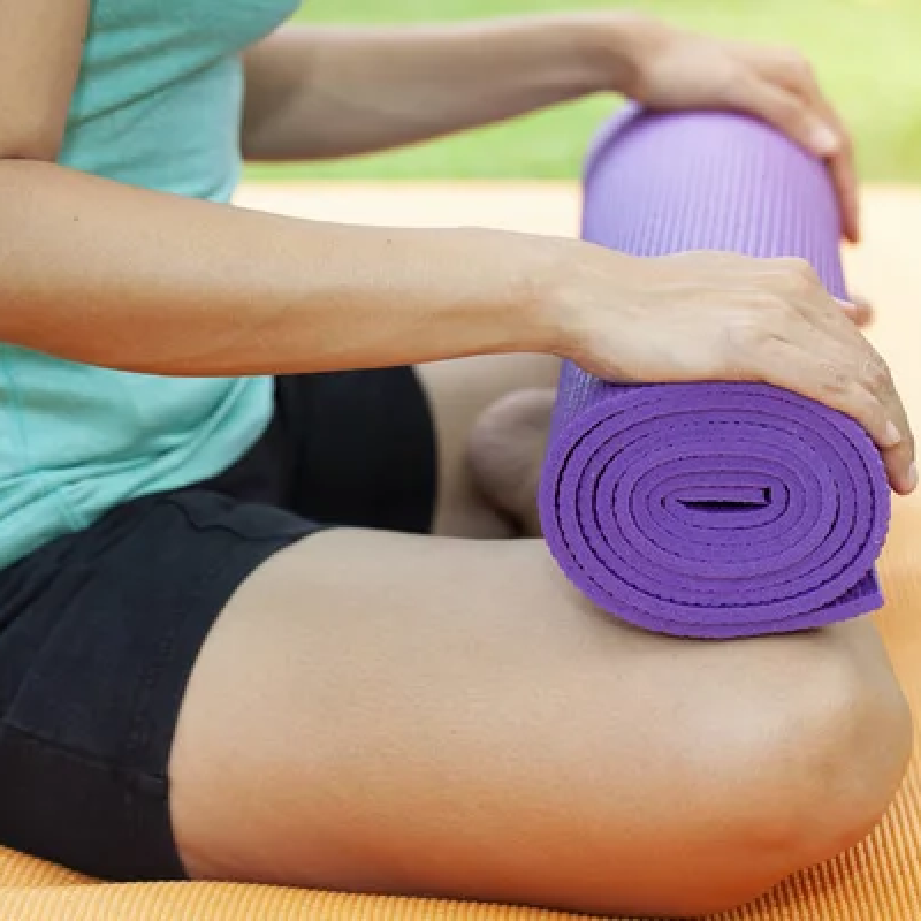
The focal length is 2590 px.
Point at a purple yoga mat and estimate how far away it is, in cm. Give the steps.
Pixel: (712, 447)
Edges: (694, 116), (726, 636)
Apparent size = √((726 − 694)² + (636 − 116)²) = 521 px
Actual size ≈ 19.0 cm
Distance = focal length × actual size / apparent size = 2590 × 19.0 / 521 = 94.5 cm
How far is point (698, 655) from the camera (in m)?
0.946
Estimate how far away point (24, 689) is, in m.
0.957
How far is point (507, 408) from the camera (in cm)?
120.8
